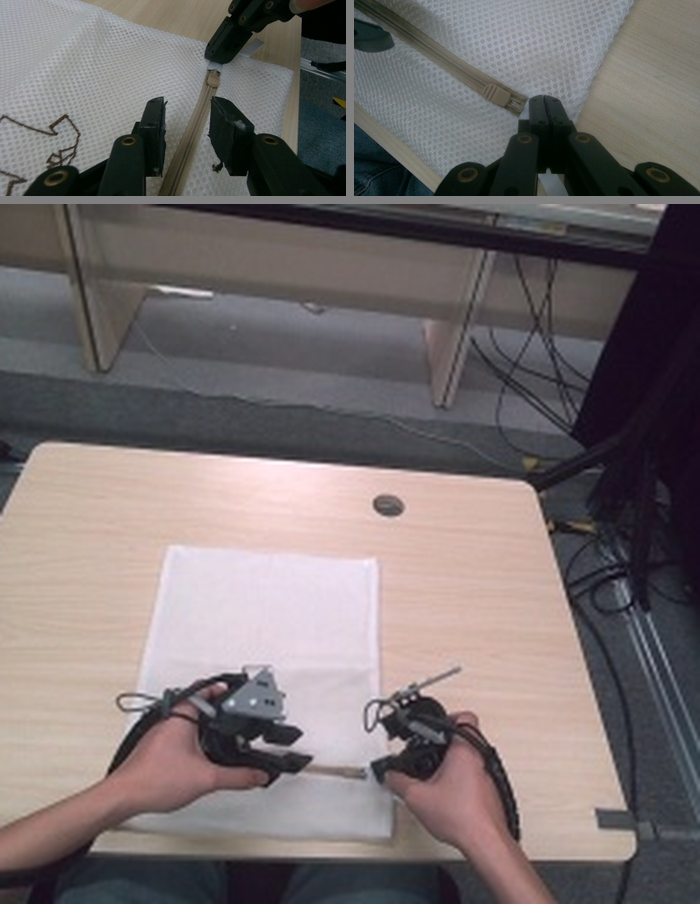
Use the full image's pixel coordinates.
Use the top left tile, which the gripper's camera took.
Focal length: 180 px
**Does the zipper tape at (192,127) lie beyond 30 cm of the camera? True or false?**
false

**Now determine: the spot at (299,174) or the spot at (65,78), which is farther from the camera? Use a full sentence.**
Depth comparison of the spot at (299,174) and the spot at (65,78): the farther is the spot at (65,78).

**Which is nearer to us in this shot, the spot at (258,37) or the slider at (212,78)? Use a full sentence.**
Of the spot at (258,37) and the slider at (212,78), the shallower in depth is the slider at (212,78).

**Which has the larger depth value, the spot at (86,73) or the spot at (90,136)? Use a full sentence.**
From the camera's viewpoint, the farther of the spot at (86,73) and the spot at (90,136) is the spot at (86,73).

**In terms of depth, which comes first from the camera: the spot at (238,126) or the spot at (20,134)? Use a full sentence.**
Comparing the spot at (238,126) with the spot at (20,134), the nearer to the camera is the spot at (238,126).

**Tell me the distance between the spot at (65,78) and the zipper tape at (192,127). Round it. Use a full sentence.**
The straight-line distance between the spot at (65,78) and the zipper tape at (192,127) is 12 cm.

